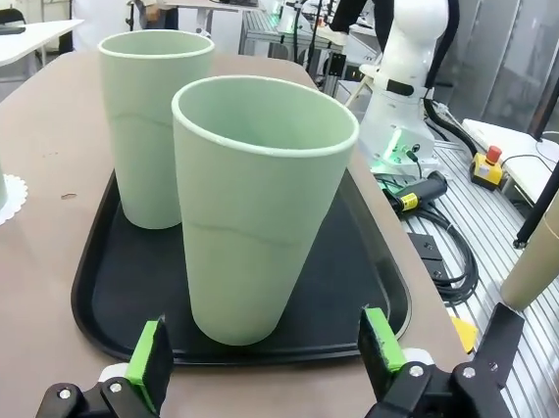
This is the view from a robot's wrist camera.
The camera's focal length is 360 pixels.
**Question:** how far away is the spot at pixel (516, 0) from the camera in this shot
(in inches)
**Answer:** 81.8 in or so.

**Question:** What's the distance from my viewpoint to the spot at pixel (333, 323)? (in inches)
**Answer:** Somewhere near 9.6 in.

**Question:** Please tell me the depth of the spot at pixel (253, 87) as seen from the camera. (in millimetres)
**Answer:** It's 178 mm away.

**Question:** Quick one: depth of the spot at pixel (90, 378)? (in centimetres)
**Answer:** The spot at pixel (90, 378) sits about 17.7 cm away.

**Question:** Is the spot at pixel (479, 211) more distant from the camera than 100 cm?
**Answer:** Nope

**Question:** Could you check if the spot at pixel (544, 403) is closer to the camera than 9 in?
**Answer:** Nope

